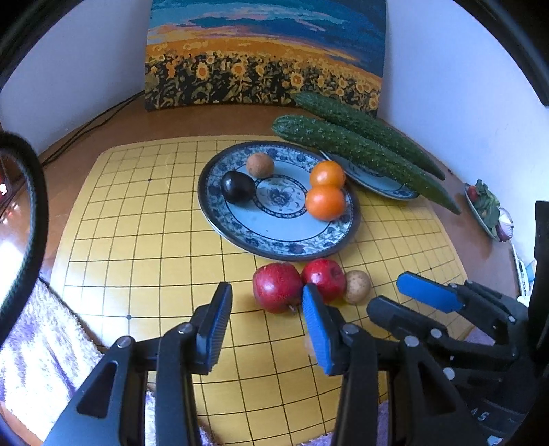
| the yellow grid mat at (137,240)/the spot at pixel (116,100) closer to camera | the yellow grid mat at (137,240) |
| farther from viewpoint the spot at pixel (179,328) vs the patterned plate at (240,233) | the patterned plate at (240,233) |
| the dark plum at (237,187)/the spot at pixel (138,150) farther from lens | the spot at pixel (138,150) |
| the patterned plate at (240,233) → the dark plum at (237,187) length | 36 millimetres |
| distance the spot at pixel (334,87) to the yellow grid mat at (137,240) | 427 millimetres |
